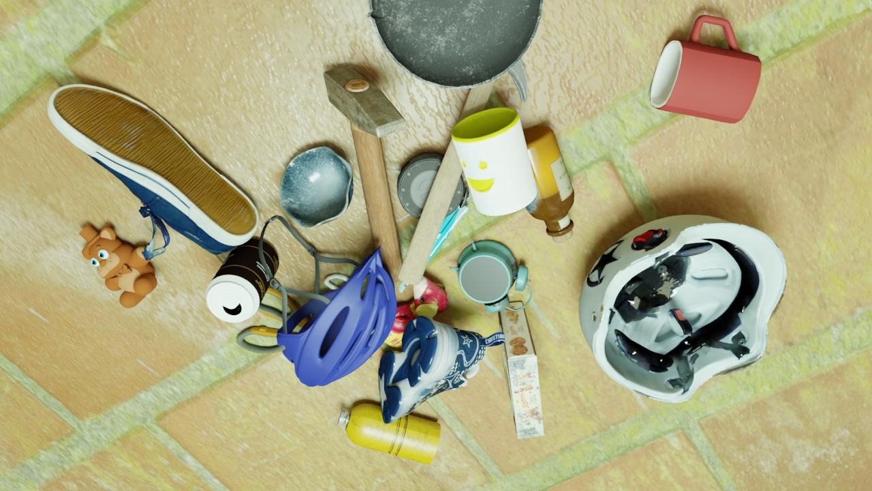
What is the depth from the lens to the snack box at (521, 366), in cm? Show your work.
Opposite edges: (512, 310), (528, 438)
Physical size parallel to the image plane ≈ 19.0 cm
Size in the image = sqrt((528 - 512)^2 + (438 - 310)^2) = 129 px
Focal length ≈ 630 px
Depth = focal length * physical size / size in the image = 630 * 19.0 / 129 = 92.8 cm
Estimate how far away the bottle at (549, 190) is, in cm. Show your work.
Opposite edges: (549, 127), (554, 240)
Physical size parallel to the image plane ≈ 15.1 cm
Size in the image = sqrt((554 - 549)^2 + (240 - 127)^2) = 113 px
Depth = focal length * physical size / size in the image = 630 * 15.1 / 113 = 84.2 cm
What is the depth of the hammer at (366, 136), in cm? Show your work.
Opposite edges: (331, 67), (397, 280)
Physical size parallel to the image plane ≈ 29.4 cm
Size in the image = sqrt((397 - 331)^2 + (280 - 67)^2) = 223 px
Depth = focal length * physical size / size in the image = 630 * 29.4 / 223 = 83.1 cm
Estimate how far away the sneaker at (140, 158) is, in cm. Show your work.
Opposite edges: (65, 85), (238, 245)
Physical size parallel to the image plane ≈ 31.7 cm
Size in the image = sqrt((238 - 65)^2 + (245 - 85)^2) = 236 px
Depth = focal length * physical size / size in the image = 630 * 31.7 / 236 = 84.6 cm
